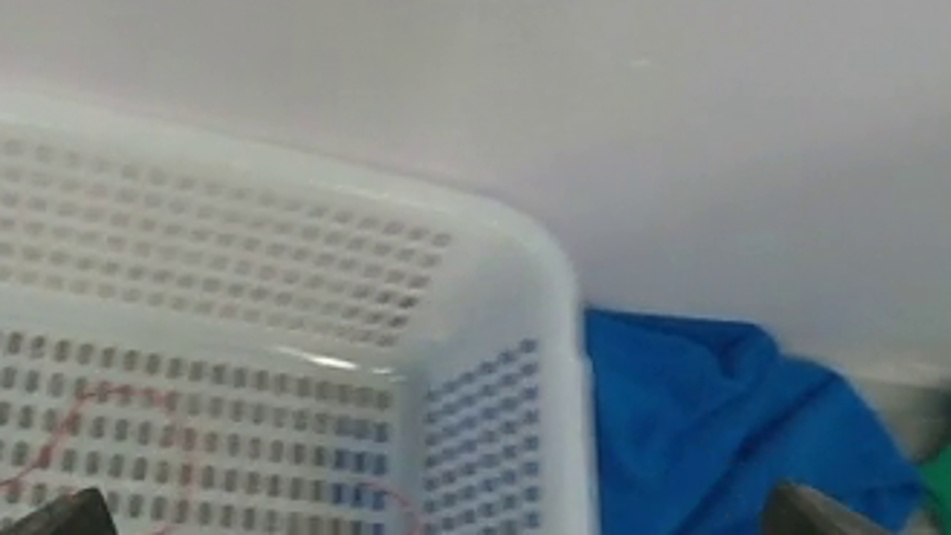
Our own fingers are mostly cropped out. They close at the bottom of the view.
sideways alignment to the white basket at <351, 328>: Left by 41 mm
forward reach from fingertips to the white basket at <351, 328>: 261 mm
